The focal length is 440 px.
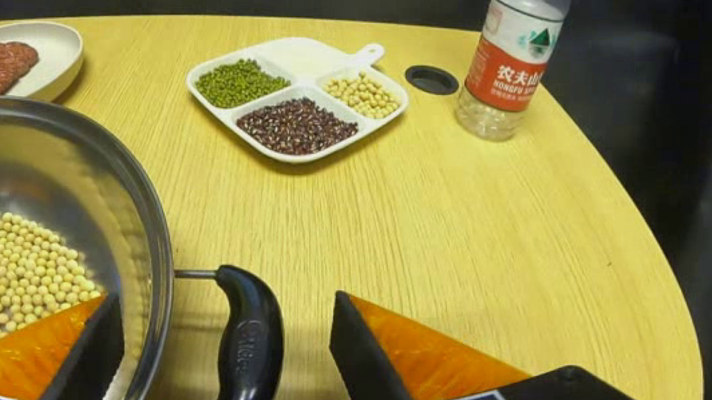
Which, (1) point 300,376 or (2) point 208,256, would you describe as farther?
(2) point 208,256

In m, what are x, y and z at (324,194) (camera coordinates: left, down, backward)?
(0.021, -0.004, -0.294)

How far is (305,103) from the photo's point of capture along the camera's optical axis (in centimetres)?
35.0

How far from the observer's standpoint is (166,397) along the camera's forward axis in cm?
17.3

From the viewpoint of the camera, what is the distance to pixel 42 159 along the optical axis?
19.8 cm

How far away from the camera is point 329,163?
1.043ft

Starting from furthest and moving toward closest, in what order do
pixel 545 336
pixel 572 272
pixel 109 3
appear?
1. pixel 109 3
2. pixel 572 272
3. pixel 545 336

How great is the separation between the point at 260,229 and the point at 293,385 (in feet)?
0.373

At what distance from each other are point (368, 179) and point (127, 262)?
0.180 meters

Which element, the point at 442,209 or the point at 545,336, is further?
the point at 442,209

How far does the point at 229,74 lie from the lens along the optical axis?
14.34 inches

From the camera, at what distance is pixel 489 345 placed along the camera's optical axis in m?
0.227

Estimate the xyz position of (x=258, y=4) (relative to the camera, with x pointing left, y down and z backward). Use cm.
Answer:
(12.0, -29.7, -51.1)

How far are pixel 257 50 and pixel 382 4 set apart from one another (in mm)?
246

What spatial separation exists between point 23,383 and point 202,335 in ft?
0.427

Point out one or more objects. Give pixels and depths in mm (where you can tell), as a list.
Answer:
- clear plastic water bottle (515,28)
- light wooden table (443,236): 283 mm

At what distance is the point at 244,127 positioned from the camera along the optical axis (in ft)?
1.026

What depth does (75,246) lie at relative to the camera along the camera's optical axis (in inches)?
8.01
